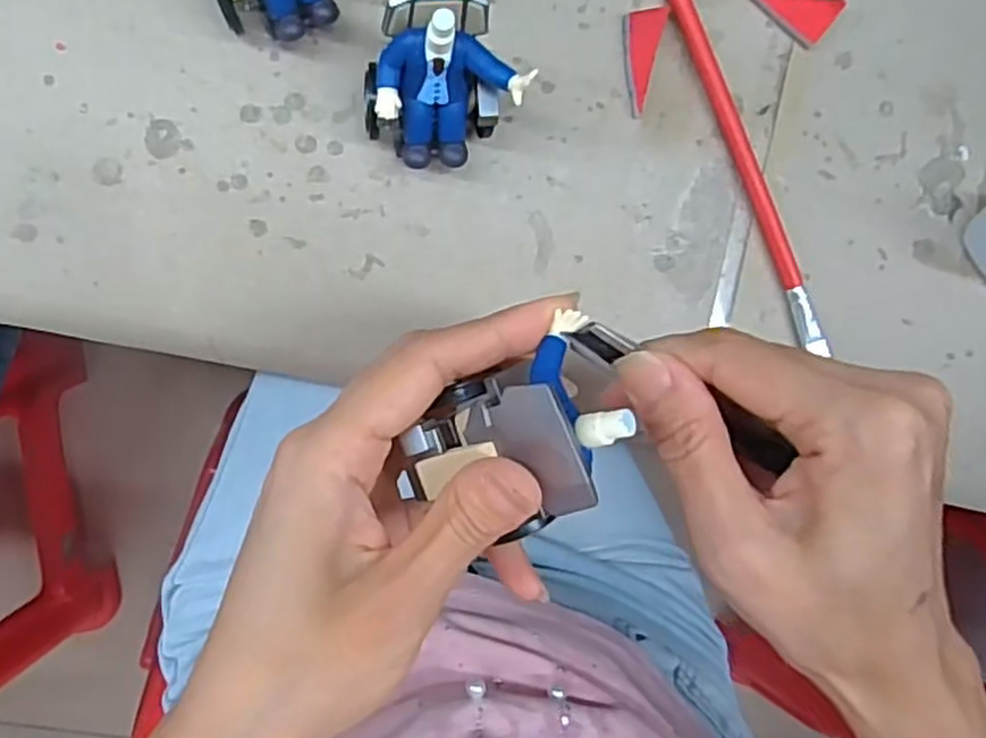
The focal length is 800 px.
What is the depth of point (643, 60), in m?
0.318
